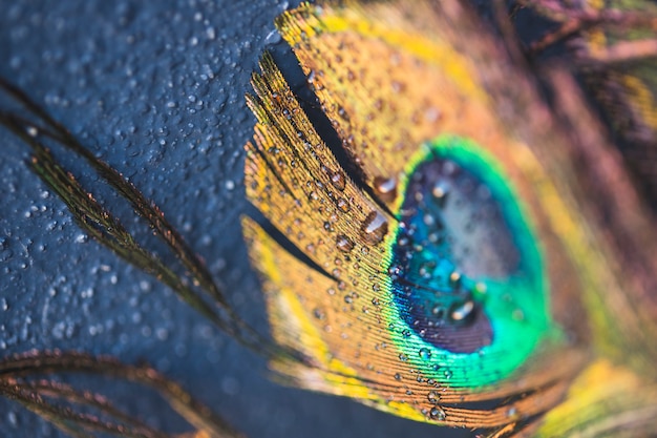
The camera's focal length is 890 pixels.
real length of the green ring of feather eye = 2 cm
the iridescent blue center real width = 1 cm
